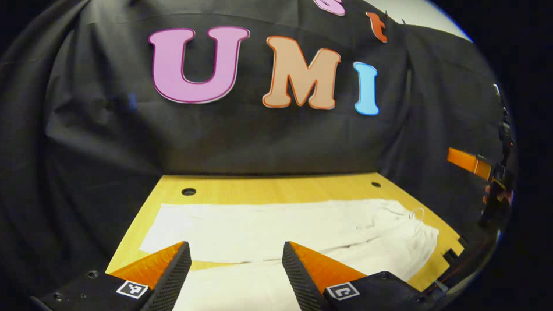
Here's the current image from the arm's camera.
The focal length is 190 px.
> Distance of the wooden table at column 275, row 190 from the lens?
0.629 meters
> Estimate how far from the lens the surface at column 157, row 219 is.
0.376 meters
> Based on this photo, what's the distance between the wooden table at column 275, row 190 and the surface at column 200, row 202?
0.256 meters
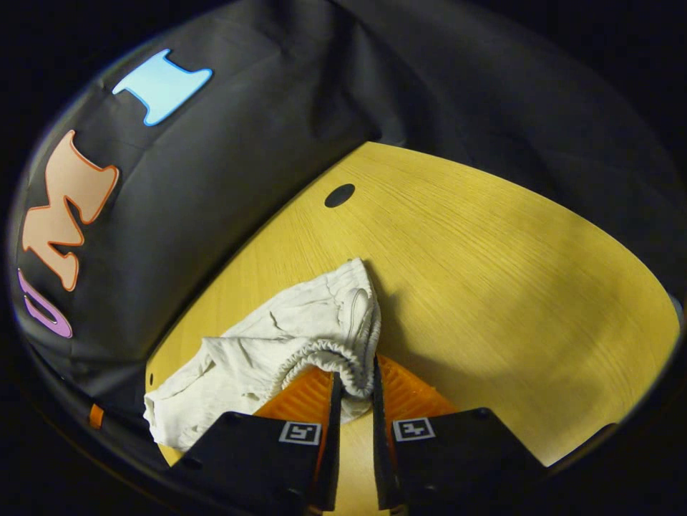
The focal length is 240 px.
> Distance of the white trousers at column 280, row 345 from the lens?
0.184 meters
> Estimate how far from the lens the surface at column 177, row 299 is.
0.413 meters
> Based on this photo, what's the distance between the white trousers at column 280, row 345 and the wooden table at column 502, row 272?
0.192 meters
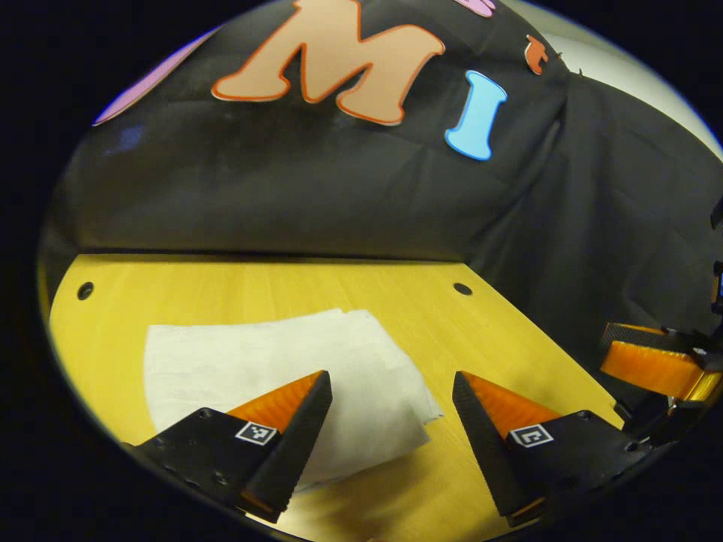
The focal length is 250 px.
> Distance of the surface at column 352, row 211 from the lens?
0.439 meters
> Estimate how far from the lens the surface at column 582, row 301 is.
0.436 meters
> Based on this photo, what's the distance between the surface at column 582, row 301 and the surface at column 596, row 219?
0.257 meters
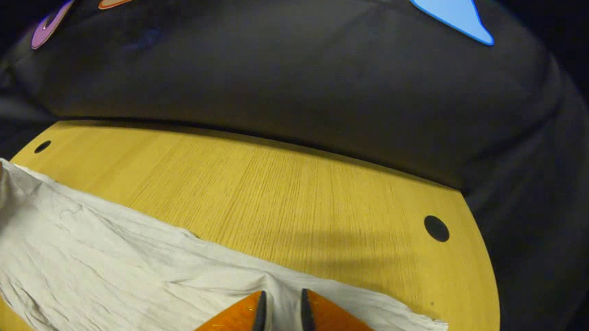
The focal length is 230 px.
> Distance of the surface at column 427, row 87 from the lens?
0.227 meters
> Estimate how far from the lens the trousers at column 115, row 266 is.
0.131 meters
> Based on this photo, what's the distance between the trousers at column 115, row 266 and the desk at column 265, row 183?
0.209 meters
